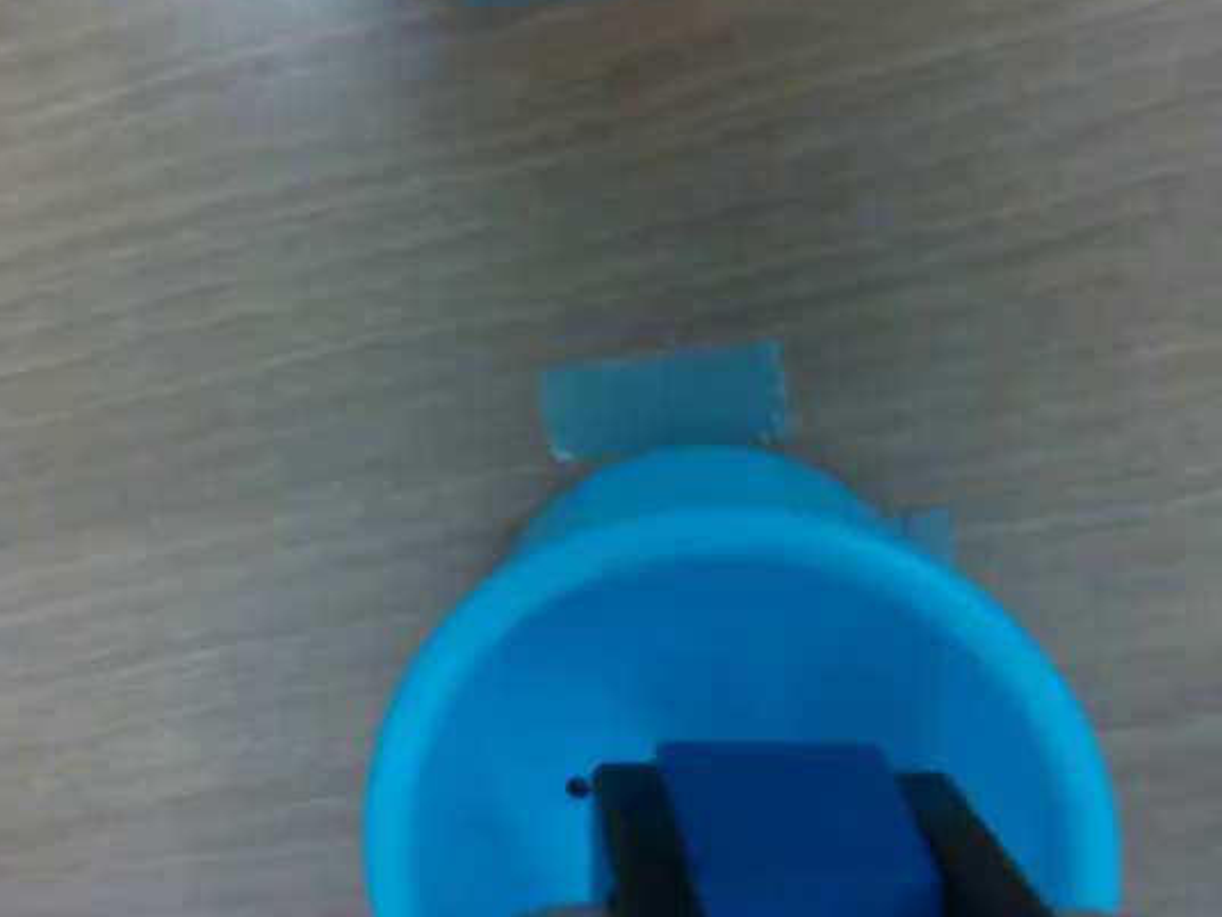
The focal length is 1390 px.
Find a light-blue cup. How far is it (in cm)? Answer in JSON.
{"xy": [707, 594], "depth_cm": 25.2}
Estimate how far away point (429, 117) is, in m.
0.25
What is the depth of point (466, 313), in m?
0.26
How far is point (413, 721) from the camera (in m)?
0.19
